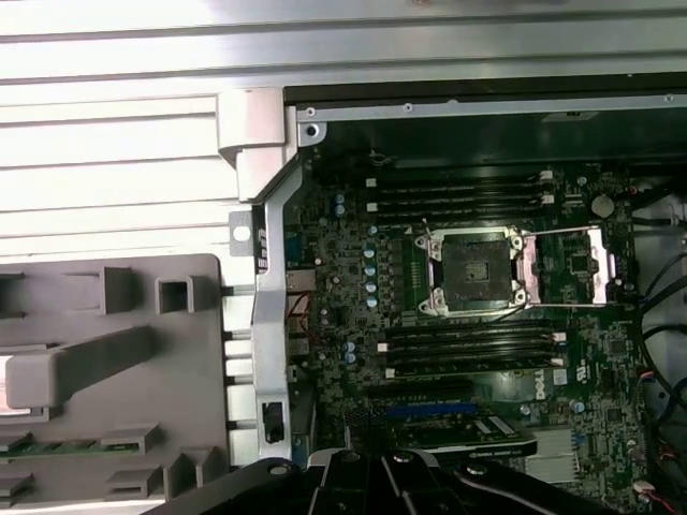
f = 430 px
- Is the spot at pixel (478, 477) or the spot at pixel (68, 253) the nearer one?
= spot at pixel (478, 477)
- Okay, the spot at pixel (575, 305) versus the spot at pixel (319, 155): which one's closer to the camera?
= spot at pixel (319, 155)
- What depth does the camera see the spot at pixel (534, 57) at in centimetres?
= 39.1
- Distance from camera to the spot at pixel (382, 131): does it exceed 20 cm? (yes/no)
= Yes.
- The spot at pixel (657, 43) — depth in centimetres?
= 39.2
